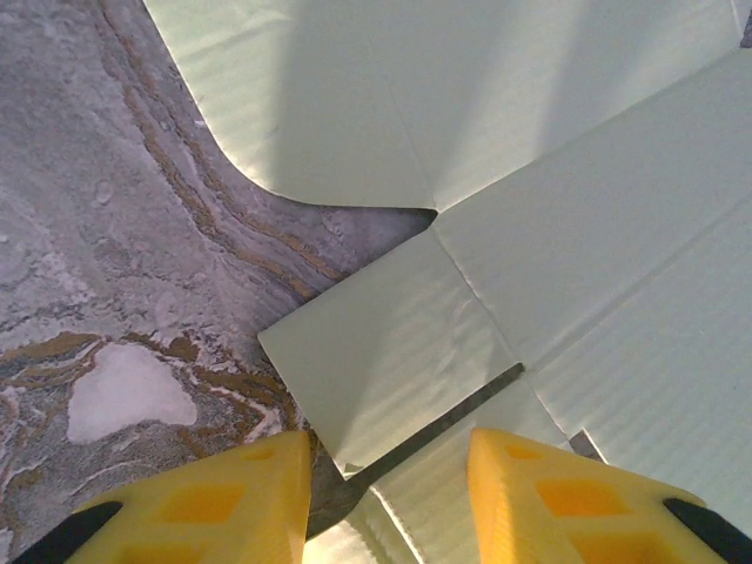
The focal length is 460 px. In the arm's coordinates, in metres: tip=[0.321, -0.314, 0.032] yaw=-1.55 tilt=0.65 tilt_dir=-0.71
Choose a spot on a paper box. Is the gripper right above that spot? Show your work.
Paper box: pixel (565, 236)
Spot straight below the gripper: (368, 442)
Gap right in the image ≈ 0.058 m
Gap up in the image ≈ 0.048 m
Image right, in the arm's axes = (cos(yaw), sin(yaw)) = (cos(-1.55), sin(-1.55)) = (0.021, -1.000)
Image up, in the arm's axes = (-sin(yaw), cos(yaw)) = (1.000, 0.021)
Move = gap right × image right + gap up × image up = 0.058 × (0.021, -1.000) + 0.048 × (1.000, 0.021) = (0.049, -0.057) m
Goal = tip + move = (0.321, -0.314) + (0.049, -0.057) = (0.370, -0.371) m
Distance to move = √(0.049² + (-0.057)²) = 0.075 m
Lined up (within 0.02 m)? 0.075 ≥ 0.02, so no
